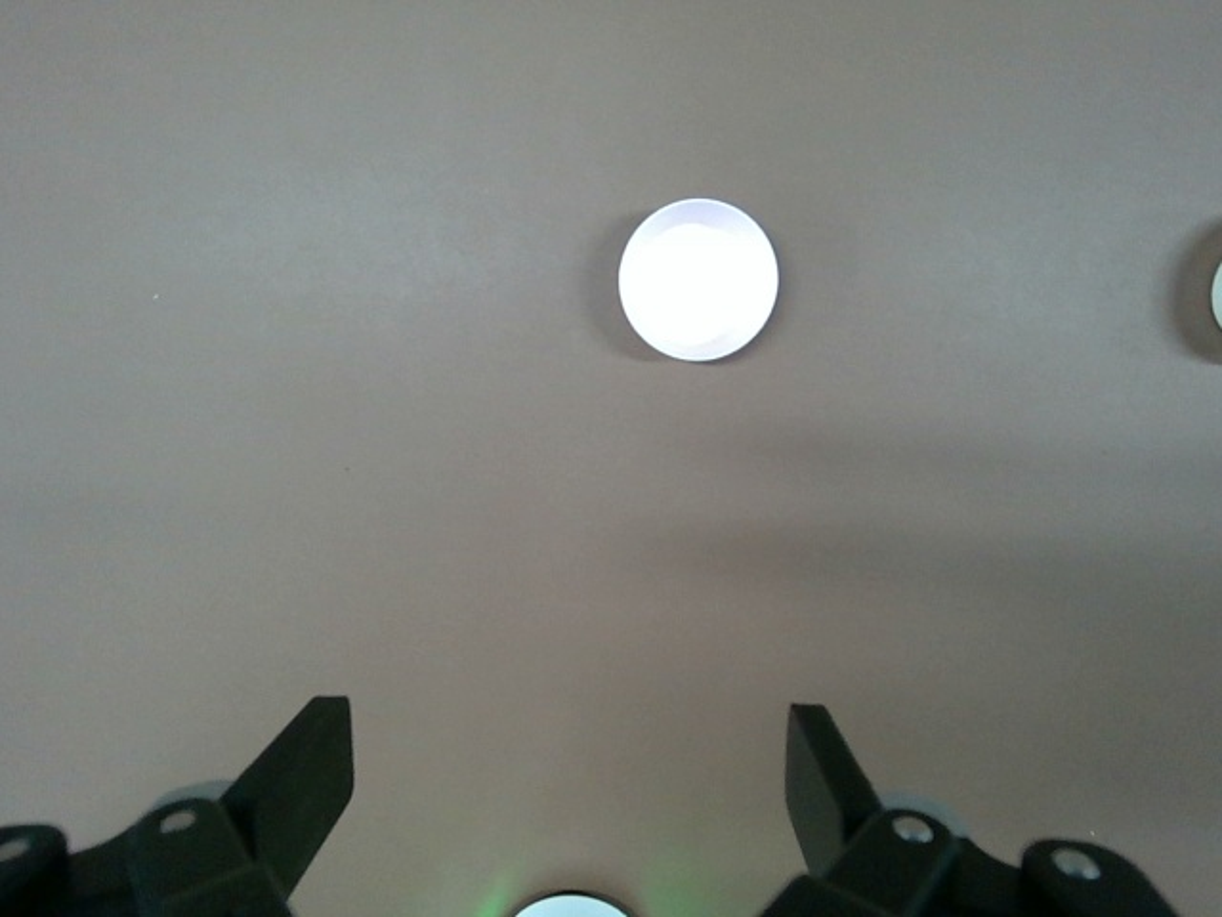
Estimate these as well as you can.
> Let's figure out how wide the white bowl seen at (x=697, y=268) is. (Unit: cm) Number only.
12.3
